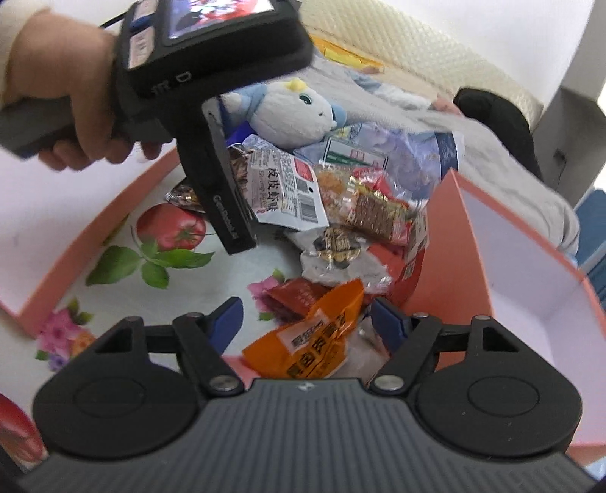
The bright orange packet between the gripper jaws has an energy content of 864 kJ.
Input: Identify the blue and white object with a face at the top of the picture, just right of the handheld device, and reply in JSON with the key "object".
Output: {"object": "plush toy"}
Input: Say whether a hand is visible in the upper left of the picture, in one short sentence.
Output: Yes, a hand is visible in the upper left.
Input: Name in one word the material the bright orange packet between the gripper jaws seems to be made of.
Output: Plastic
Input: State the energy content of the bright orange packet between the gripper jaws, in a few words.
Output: 864 kJ
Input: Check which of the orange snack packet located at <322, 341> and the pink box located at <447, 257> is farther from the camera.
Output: The pink box, I'd say.
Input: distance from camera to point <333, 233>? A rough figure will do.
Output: Point <333, 233> sits about 260 mm away.
